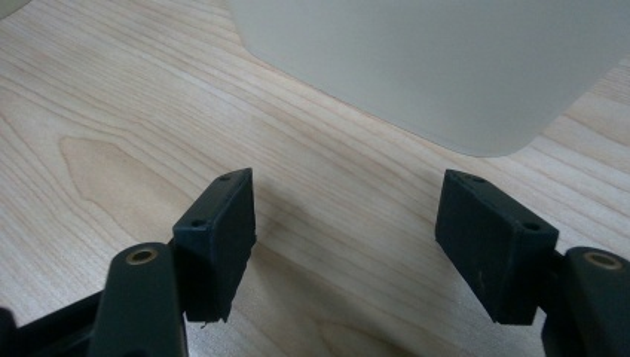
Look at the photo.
**Which sits closer to the camera, the surface at (407, 235) or the surface at (474, 46), in this frame?**
The surface at (474, 46)

**Which sits closer to the camera, the surface at (390, 82) or the surface at (236, 256), in this frame?**
The surface at (236, 256)

**Which sits closer to the camera, the surface at (473, 295) or the surface at (446, 152), in this frame?**
The surface at (473, 295)

**Can you estimate how far the surface at (446, 152) is from the surface at (390, 82)?**
3.5 centimetres

